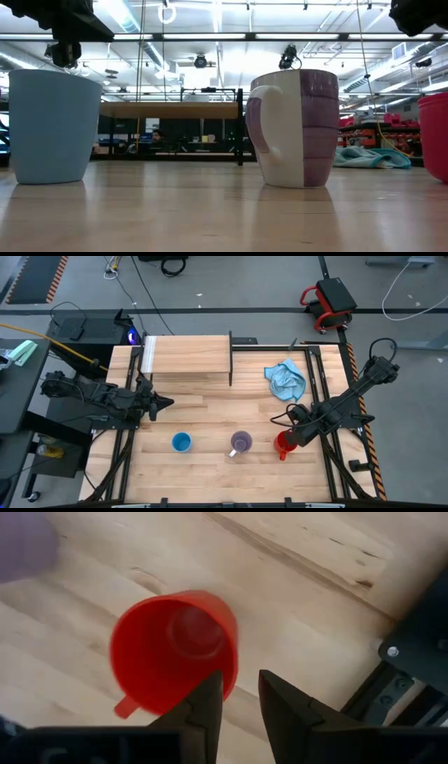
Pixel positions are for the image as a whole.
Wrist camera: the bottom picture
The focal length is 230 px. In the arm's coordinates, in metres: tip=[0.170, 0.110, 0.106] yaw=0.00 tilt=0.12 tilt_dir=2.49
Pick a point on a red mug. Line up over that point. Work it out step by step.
Red mug: pixel (176, 653)
Going straight down, the gripper lands at: (245, 623)
Gap right in the picture ≈ -0.070 m
Gap up in the picture ≈ -0.031 m
Picture right, in the arm's axes = (cos(yaw), sin(yaw)) = (cos(0.00), sin(0.00)) = (1.000, 0.000)
Picture up, in the arm's axes = (-sin(yaw), cos(yaw)) = (0.000, 1.000)
Move = gap right × picture right + gap up × picture up = -0.070 × (1.000, 0.000) + (-0.031) × (0.000, 1.000) = (-0.070, -0.031) m
Goal = tip + move = (0.170, 0.110) + (-0.070, -0.031) = (0.100, 0.079) m
Distance to move = √((-0.070)² + (-0.031)²) = 0.077 m
Lined up to begin with (within 0.02 m)? 0.077 ≥ 0.02, so no
